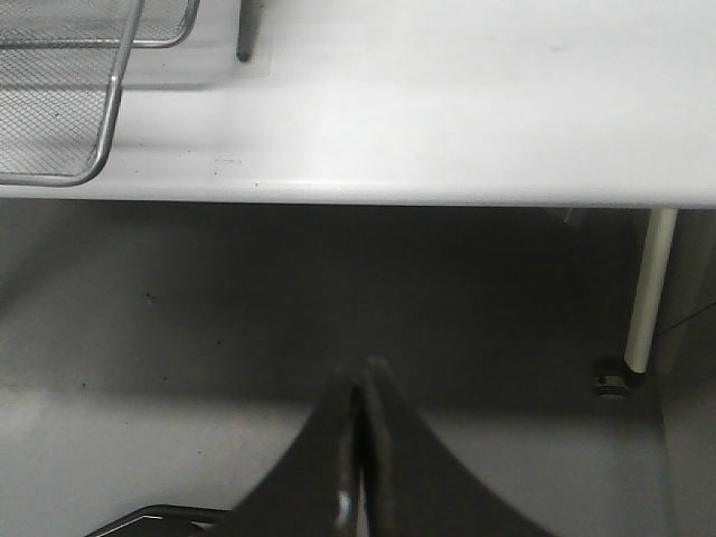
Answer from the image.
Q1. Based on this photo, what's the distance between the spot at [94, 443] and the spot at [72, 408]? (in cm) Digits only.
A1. 7.7

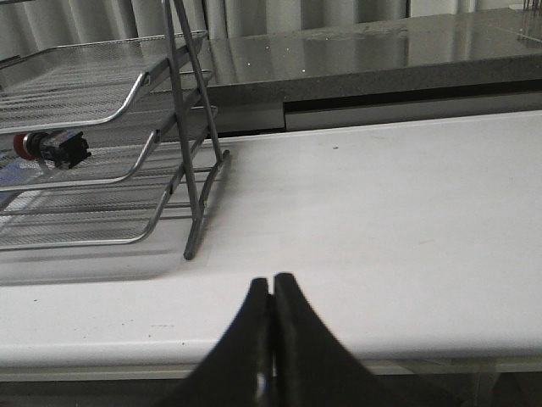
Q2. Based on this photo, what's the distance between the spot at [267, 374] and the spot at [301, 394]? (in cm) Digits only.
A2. 1.1

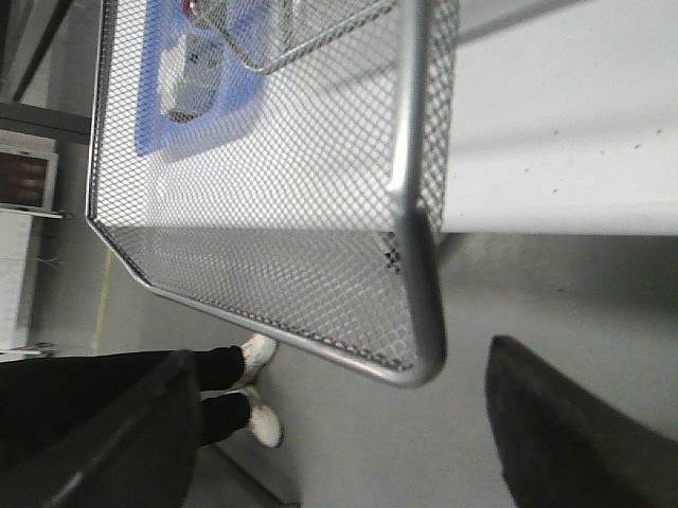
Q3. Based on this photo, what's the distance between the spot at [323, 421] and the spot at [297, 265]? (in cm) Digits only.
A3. 106.5

